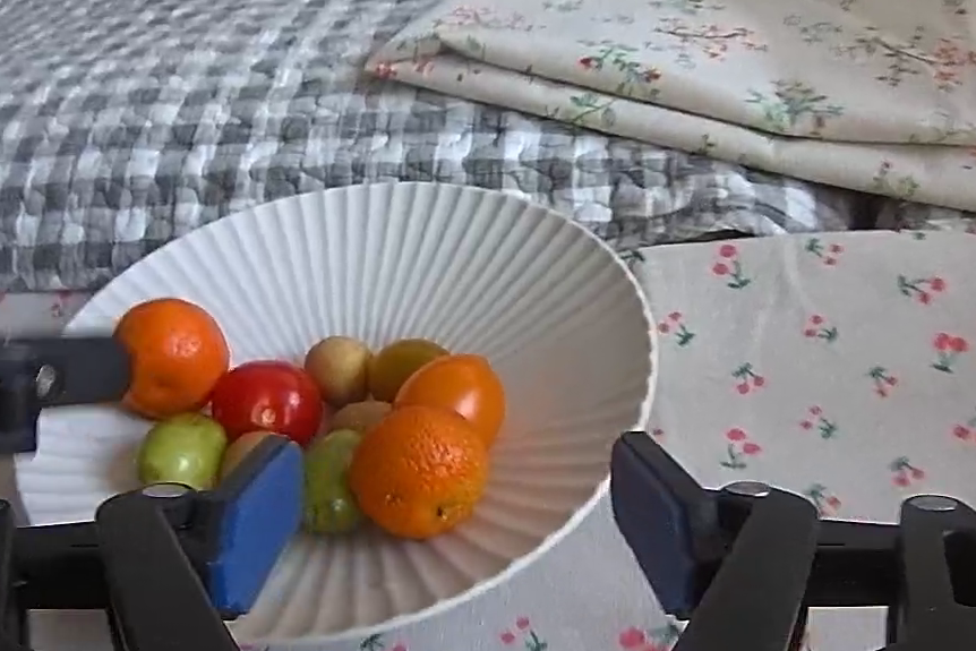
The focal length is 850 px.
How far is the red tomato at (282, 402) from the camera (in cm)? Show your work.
Physical size ≈ 3.9 cm
Opposite edges: (209, 399), (325, 404)
Size in pixels = √((325 - 209)² + (404 - 399)²) = 116 px
Depth = focal length × physical size / size in pixels = 850 × 3.9 / 116 = 28.6 cm
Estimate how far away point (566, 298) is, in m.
0.295
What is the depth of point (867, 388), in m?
0.270
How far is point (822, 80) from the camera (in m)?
0.376
